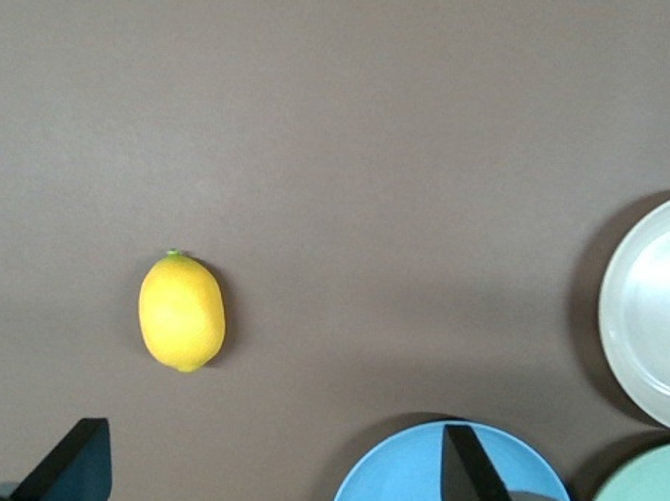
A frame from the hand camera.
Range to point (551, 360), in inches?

Somewhere near 18.4 in.

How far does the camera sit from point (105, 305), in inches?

18.0 in.

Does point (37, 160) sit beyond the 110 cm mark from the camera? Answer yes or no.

no

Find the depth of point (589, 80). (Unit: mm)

I'd say 462 mm.

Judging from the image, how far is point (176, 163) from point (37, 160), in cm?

Around 11.5 cm, point to point.

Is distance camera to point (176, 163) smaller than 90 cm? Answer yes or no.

yes

